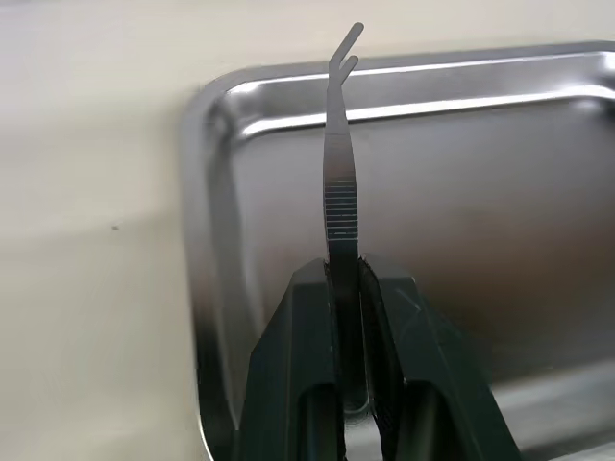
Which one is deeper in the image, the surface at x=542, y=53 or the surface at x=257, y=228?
surface at x=542, y=53
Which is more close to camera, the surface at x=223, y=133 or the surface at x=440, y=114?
surface at x=223, y=133
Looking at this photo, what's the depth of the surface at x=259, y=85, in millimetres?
226
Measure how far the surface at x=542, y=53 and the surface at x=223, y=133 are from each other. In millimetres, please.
227
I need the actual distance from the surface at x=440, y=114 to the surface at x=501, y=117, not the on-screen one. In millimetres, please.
44
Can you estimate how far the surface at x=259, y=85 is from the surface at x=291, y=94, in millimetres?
20
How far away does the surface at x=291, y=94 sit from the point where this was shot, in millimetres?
230
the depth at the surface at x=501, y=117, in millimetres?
262
